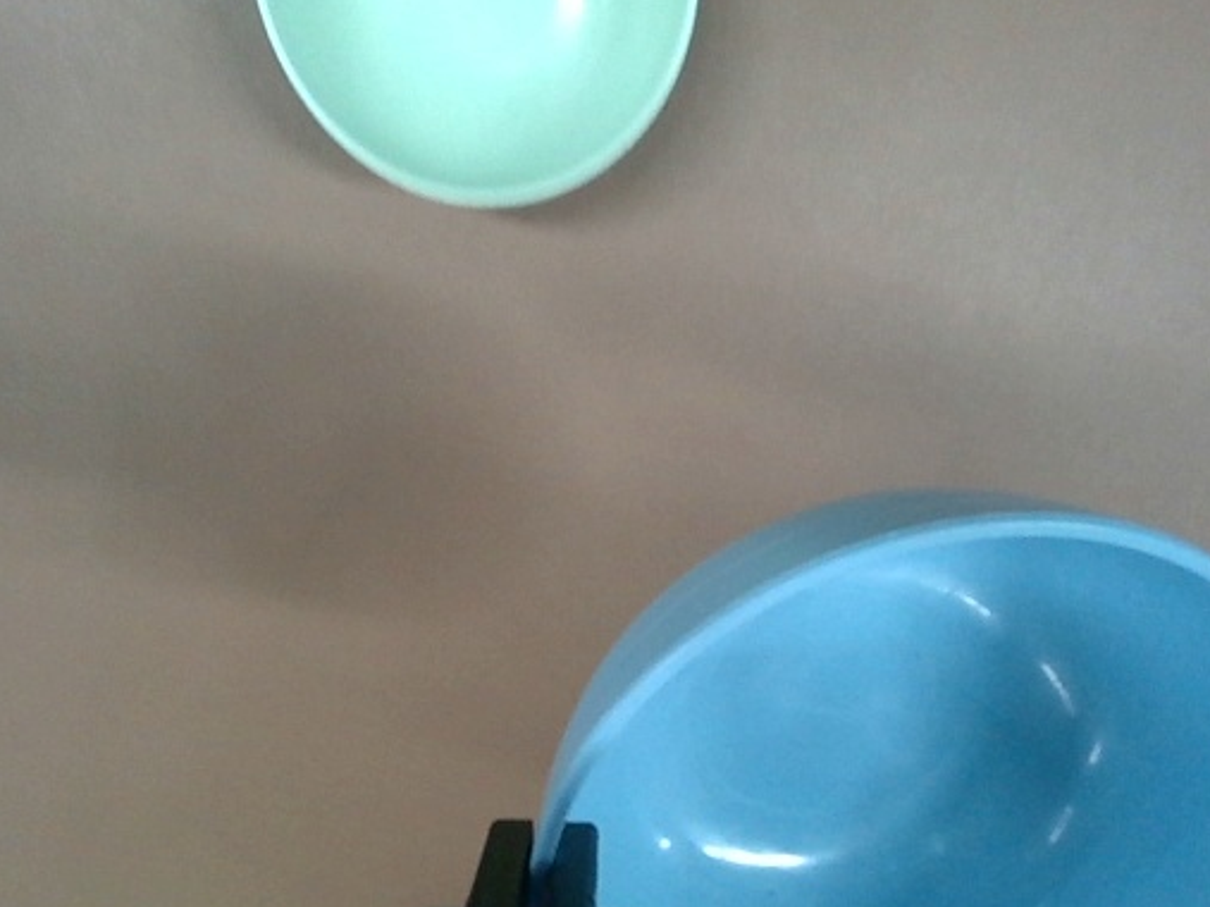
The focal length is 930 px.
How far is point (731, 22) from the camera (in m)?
0.338
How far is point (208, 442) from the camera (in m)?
0.379
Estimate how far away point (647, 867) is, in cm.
18.9
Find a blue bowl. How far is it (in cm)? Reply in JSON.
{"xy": [982, 753], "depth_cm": 19.1}
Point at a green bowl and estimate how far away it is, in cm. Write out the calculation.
Position in the image: (478, 89)
Endpoints: (299, 91), (669, 91)
Span in the image = 669 − 299 = 370 px
Real span ≈ 11.7 cm
Distance from the camera = focal length × real span / span in the image = 930 × 11.7 / 370 = 29.4 cm
